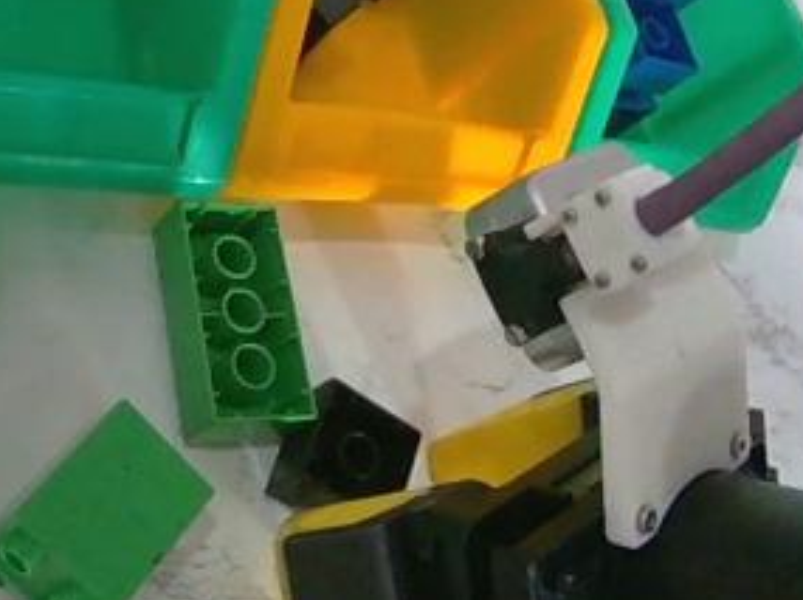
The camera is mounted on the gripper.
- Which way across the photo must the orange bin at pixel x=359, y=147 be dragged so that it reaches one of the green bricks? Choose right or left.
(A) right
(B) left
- B
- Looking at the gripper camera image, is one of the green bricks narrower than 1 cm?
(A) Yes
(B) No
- B
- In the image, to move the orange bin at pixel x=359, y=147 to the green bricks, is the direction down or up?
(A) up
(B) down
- B
